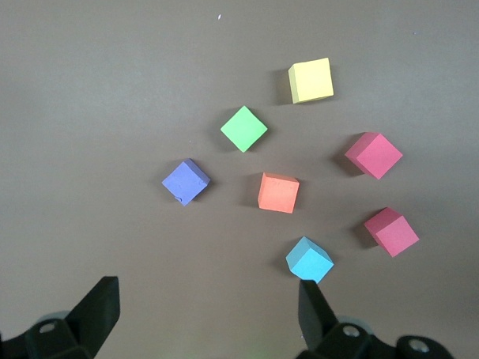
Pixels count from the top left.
(1) To move toward the red block seen at (279, 188), should the gripper go up or down in the image?
Solution: Up
(2) Toward the green block seen at (244, 129), how far does the red block seen at (279, 188) need to go in each camera direction: left/right, up/down, forward/back?
Solution: Left: 6.5 cm, up: 10.5 cm, back: 1.9 cm
(3) what move in the camera's directions, left/right, up/down and forward/back, gets the purple block seen at (188, 180) to where the green block seen at (244, 129) is?
Solution: Right: 10.2 cm, up: 9.1 cm, back: 2.3 cm
